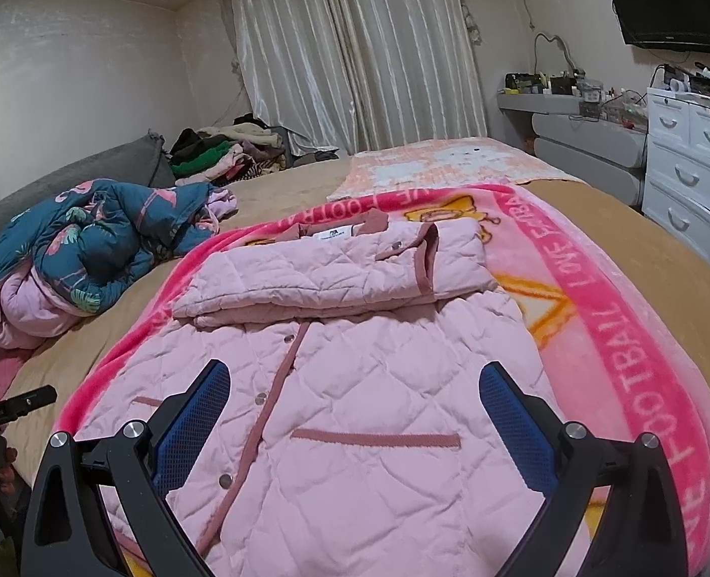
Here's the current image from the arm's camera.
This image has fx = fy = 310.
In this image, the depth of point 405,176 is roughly 1000mm.
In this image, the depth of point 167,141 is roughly 2096mm.
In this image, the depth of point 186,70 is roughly 2226mm.
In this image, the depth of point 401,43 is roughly 2030mm.
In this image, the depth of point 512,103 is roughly 2042mm.
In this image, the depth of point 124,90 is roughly 1514mm.
